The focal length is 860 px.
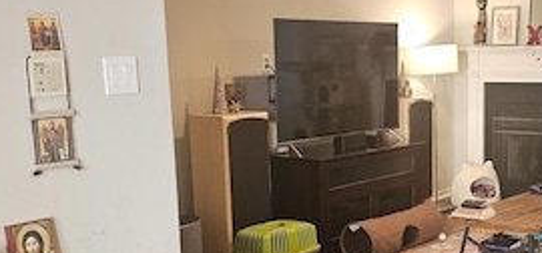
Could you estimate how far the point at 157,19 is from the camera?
9.32 feet

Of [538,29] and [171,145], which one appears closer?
[171,145]

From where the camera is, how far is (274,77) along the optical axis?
597 centimetres

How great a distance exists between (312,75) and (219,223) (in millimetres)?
1241

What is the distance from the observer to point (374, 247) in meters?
5.66

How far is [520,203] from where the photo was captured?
5009 mm

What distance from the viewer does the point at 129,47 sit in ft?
9.09

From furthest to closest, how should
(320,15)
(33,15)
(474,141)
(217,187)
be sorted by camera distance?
1. (474,141)
2. (320,15)
3. (217,187)
4. (33,15)

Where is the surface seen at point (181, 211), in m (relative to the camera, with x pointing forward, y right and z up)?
(5.54, -0.56, -0.54)

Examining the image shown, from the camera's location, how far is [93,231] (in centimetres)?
271

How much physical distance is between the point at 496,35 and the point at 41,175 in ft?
18.9

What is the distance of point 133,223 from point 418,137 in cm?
464

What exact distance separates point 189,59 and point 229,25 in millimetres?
455

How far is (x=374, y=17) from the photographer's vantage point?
7010mm

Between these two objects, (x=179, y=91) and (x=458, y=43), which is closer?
(x=179, y=91)

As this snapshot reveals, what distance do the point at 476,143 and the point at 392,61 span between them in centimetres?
156

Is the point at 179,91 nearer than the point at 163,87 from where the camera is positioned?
No

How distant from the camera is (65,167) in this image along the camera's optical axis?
263cm

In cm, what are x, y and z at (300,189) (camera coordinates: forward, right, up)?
(572, 19, -42)

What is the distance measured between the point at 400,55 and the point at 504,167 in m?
1.50

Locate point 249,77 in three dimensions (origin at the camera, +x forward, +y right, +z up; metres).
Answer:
(5.96, -0.13, 0.33)

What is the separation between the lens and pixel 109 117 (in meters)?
2.73

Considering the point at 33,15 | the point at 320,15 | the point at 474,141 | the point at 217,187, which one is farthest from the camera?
the point at 474,141
